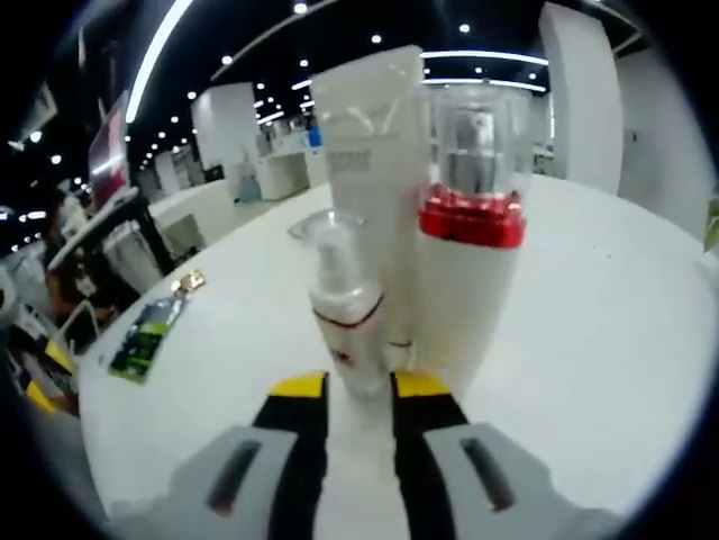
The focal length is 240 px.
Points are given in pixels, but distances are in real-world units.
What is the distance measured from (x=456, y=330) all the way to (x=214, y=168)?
454.3 cm

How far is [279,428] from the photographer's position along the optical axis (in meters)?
0.062

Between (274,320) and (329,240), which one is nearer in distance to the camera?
(329,240)

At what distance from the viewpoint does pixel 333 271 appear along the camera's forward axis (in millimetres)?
93

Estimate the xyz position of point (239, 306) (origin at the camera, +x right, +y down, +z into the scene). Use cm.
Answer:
(-13.9, 4.5, 24.6)

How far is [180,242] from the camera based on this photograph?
5.157 feet

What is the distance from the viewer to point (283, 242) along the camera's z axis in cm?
37.2

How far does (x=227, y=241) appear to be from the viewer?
0.429 m

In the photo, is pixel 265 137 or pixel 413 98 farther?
pixel 265 137

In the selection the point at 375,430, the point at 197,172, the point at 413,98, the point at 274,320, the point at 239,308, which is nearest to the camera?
the point at 413,98

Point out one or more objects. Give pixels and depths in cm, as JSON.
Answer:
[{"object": "tall tube", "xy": [365, 169], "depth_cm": 8.9}, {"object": "capped bottle", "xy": [467, 258], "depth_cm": 6.8}, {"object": "small pump bottle", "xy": [342, 322], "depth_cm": 9.7}]

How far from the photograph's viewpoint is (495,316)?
0.078 metres

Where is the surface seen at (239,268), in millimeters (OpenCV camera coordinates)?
(-180, 0, 322)

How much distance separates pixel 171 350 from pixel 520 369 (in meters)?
0.340

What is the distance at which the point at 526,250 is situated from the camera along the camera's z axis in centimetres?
25.7

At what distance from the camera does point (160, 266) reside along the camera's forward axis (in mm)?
507

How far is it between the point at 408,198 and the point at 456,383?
0.095 metres

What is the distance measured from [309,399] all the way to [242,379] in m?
0.124
